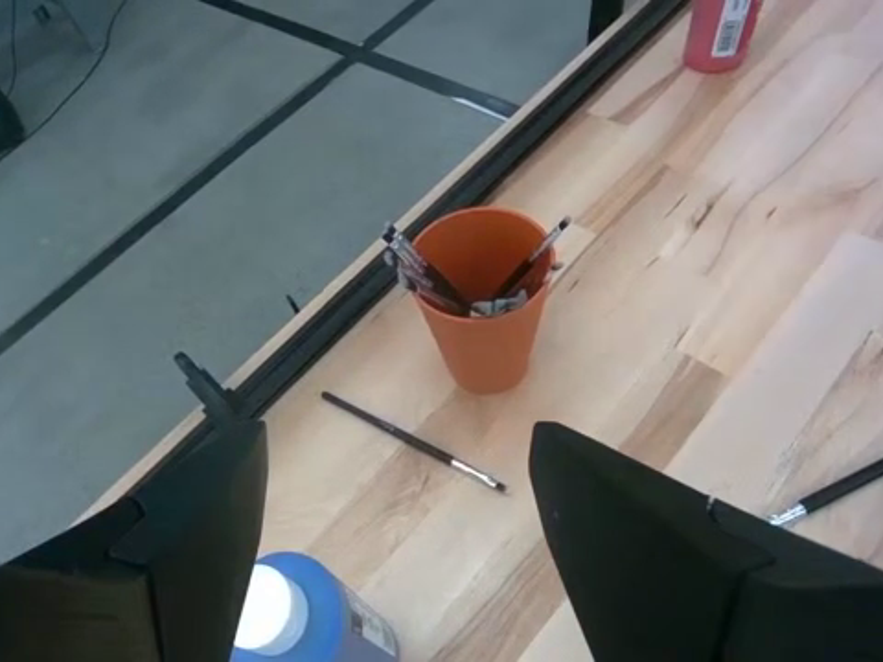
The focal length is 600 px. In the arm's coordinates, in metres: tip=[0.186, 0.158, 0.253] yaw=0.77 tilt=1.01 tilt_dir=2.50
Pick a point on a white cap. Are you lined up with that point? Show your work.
White cap: at (273, 622)
Where the gripper would land if lowered vertically: below the picture
Error right in the picture ≈ -0.066 m
Error up in the picture ≈ -0.007 m, after correcting for the viewing angle (in raw pixels, the point is above the landing spot)
Picture right, in the arm's axes = (cos(yaw), sin(yaw)) = (cos(0.77), sin(0.77)) = (0.718, 0.696)
Picture up, in the arm's axes = (-sin(yaw), cos(yaw)) = (-0.696, 0.718)
Move = error right × picture right + error up × picture up = -0.066 × (0.718, 0.696) + (-0.007) × (-0.696, 0.718) = (-0.043, -0.051) m
Goal = tip + move = (0.186, 0.158) + (-0.043, -0.051) = (0.143, 0.107) m
Distance to move = √((-0.043)² + (-0.051)²) = 0.067 m
Lined up (within 0.02 m)? 0.067 ≥ 0.02, so no
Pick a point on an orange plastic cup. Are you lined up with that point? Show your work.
Orange plastic cup: at (477, 241)
Where the gripper would land if lowered vertically: below the picture
Error right in the picture ≈ 0.022 m
Error up in the picture ≈ 0.214 m
Picture right, in the arm's axes = (cos(yaw), sin(yaw)) = (cos(0.77), sin(0.77)) = (0.718, 0.696)
Picture up, in the arm's axes = (-sin(yaw), cos(yaw)) = (-0.696, 0.718)
Move = error right × picture right + error up × picture up = 0.022 × (0.718, 0.696) + 0.214 × (-0.696, 0.718) = (-0.133, 0.169) m
Goal = tip + move = (0.186, 0.158) + (-0.133, 0.169) = (0.053, 0.327) m
Distance to move = √((-0.133)² + 0.169²) = 0.215 m
Lined up (within 0.02 m)? 0.215 ≥ 0.02, so no
